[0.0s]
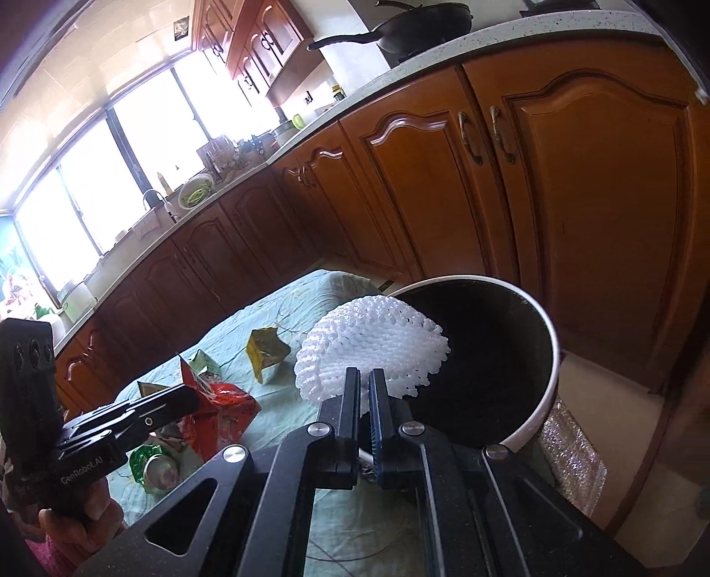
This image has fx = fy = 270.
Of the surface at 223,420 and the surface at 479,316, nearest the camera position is the surface at 223,420.
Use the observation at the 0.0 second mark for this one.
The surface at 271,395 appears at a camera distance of thirty centimetres.
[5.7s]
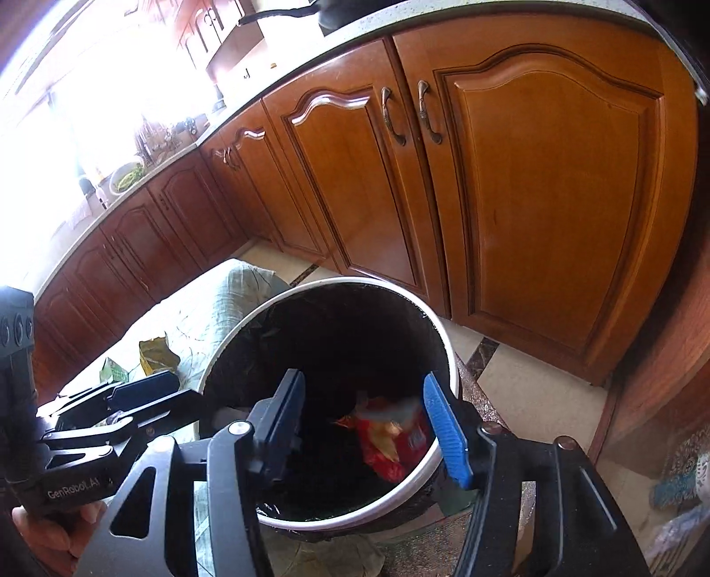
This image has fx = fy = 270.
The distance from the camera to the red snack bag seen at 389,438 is twenty-five centimetres.
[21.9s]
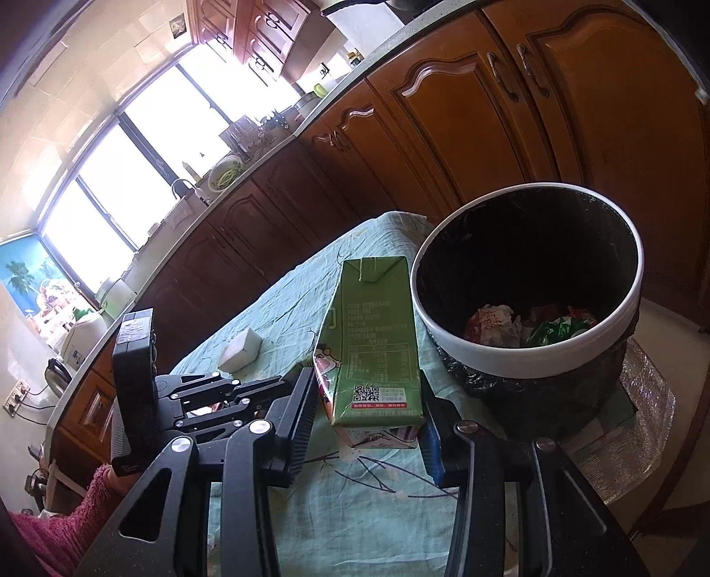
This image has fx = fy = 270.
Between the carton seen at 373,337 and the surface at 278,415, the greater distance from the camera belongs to the carton seen at 373,337.
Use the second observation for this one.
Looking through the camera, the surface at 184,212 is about one hundred twenty-five centimetres away.
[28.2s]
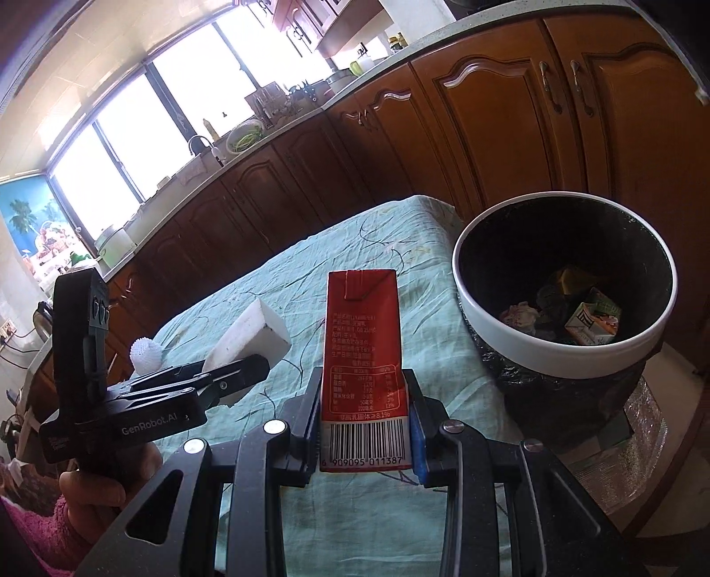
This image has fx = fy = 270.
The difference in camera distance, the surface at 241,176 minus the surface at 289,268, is eighty-five centimetres.
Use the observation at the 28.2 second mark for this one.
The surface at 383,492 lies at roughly fourteen centimetres from the camera.
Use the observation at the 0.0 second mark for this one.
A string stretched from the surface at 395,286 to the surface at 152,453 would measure one hundred five centimetres.
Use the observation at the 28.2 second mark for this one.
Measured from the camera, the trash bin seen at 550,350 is twelve centimetres away.
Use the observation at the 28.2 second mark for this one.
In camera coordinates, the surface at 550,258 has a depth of twenty-five centimetres.
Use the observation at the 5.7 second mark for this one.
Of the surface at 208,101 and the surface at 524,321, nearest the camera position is the surface at 524,321.
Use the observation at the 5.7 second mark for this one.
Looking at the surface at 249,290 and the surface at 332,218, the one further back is the surface at 332,218.
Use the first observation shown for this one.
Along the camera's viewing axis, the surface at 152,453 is twenty-six centimetres out.
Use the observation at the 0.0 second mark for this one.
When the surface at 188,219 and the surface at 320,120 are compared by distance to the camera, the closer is the surface at 320,120.
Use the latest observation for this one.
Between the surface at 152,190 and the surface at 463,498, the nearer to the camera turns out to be the surface at 463,498.
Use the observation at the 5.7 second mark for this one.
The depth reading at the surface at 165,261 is one hundred twenty-six centimetres.
